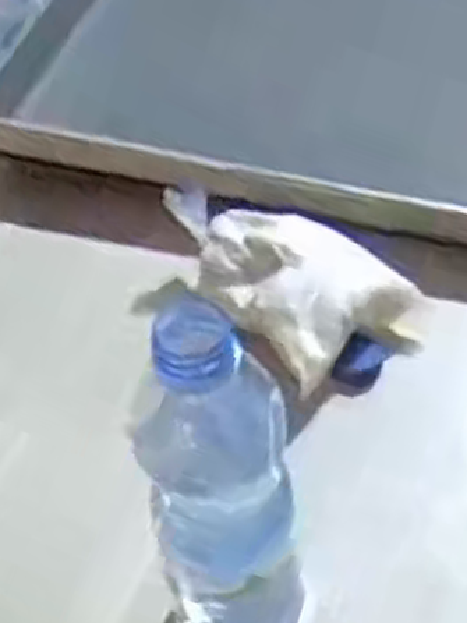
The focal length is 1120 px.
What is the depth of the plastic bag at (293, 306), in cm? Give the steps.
Edge pixels: (163, 191), (419, 347)
Real span ≈ 18.7 cm
Span in the image = √((419 - 163)² + (347 - 191)²) = 300 px
Depth = focal length · real span / span in the image = 1120 · 18.7 / 300 = 69.8 cm
